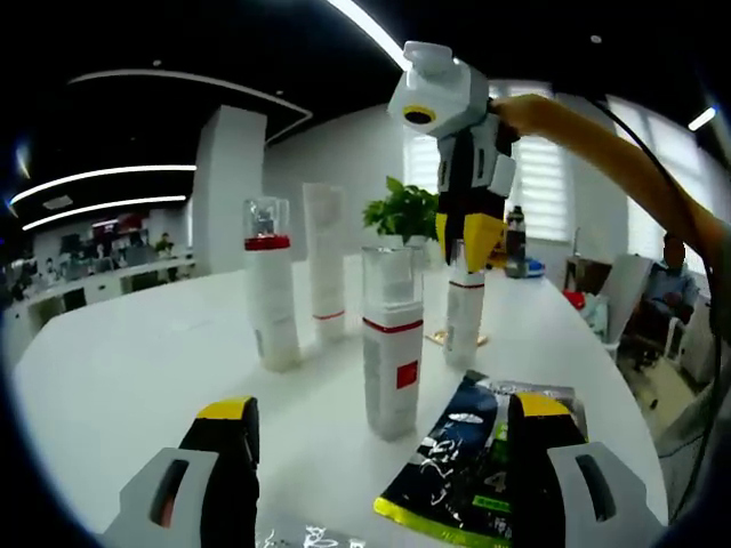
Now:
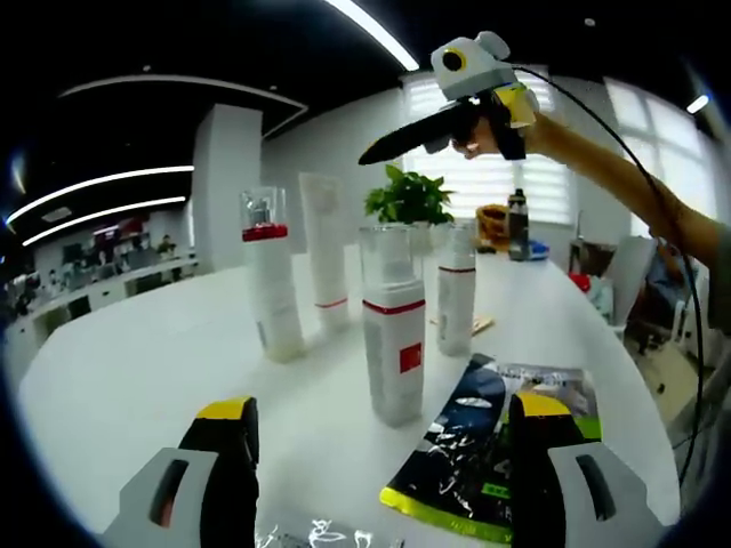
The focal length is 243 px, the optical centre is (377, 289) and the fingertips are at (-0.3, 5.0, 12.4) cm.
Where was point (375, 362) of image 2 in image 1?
[372, 377]
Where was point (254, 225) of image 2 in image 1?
[256, 235]
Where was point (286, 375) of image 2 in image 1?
[281, 384]
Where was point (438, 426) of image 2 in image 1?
[430, 440]
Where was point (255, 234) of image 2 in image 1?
[257, 244]
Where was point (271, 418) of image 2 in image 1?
[268, 425]
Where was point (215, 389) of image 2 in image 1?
[209, 394]
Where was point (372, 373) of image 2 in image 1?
[369, 388]
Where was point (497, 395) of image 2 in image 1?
[489, 411]
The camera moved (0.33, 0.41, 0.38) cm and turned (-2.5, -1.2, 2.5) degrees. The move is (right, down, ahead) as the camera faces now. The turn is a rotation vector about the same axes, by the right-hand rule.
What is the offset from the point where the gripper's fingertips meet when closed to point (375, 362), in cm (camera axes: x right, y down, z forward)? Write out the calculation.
Same point in image 1: (372, 377)
Lens distortion: small
Without the rotation = (372, 377) rotated by (2.5, 1.2, -2.5) degrees = (381, 365)
Parallax in x = 381 - 375 = 6 px, too small to triangulate
Depth by eye ≈ 13.4 cm
Right of the camera ≈ -0.1 cm
Down from the camera ≈ 4.2 cm
Offset = (right, down, depth) - fingertips = (-0.1, 4.2, 13.4) - (-0.3, 5.0, 12.4) = (0.2, -0.8, 1.0) cm
Between the fingers? maybe
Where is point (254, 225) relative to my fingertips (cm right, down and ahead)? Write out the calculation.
Same point in image 1: (256, 235)
Lens distortion: too large to triangulate
Depth by eye ≈ 18.8 cm
Right of the camera ≈ -10.8 cm
Down from the camera ≈ -5.6 cm
Offset = (right, down, depth) - fingertips = (-10.8, -5.6, 18.8) - (-0.3, 5.0, 12.4) = (-10.5, -10.6, 6.4) cm
Between the fingers? no
